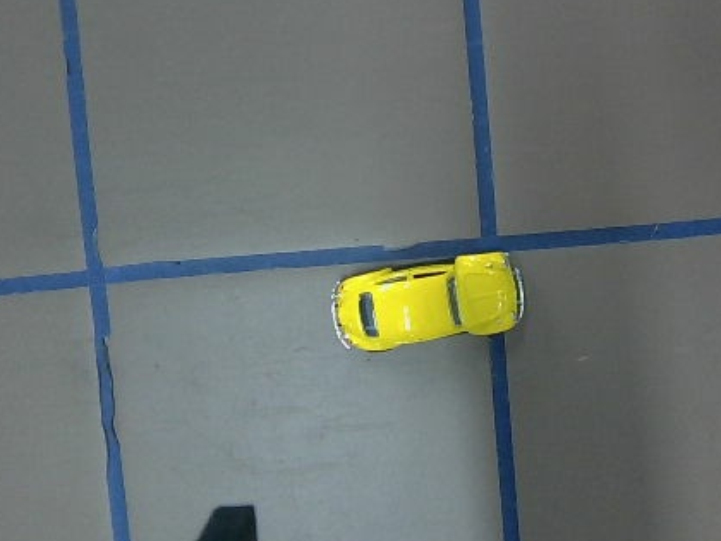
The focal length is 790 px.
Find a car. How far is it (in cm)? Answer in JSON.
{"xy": [428, 303], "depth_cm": 44.4}
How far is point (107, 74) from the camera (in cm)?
47.7
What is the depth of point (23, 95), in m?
0.478
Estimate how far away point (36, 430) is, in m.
0.490
